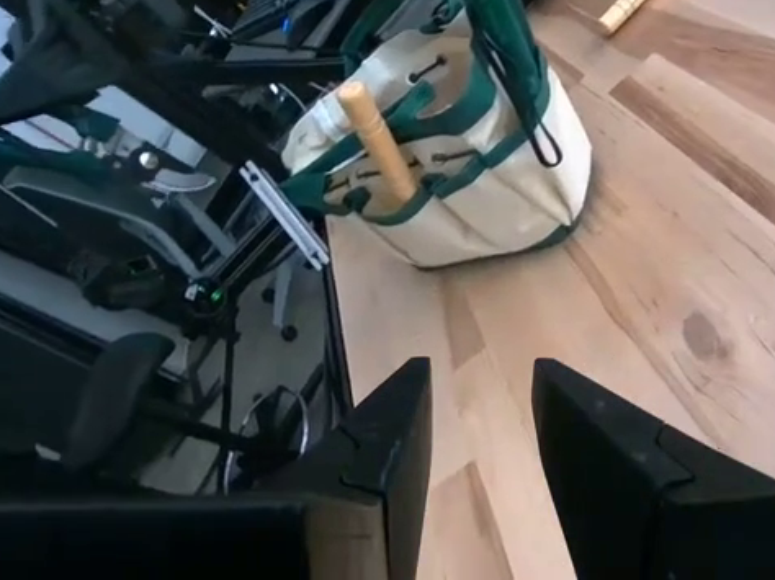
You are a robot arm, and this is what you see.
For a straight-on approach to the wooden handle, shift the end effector 48 millimetres to the left and 27 millimetres up.
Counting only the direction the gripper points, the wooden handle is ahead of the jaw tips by 221 millimetres.
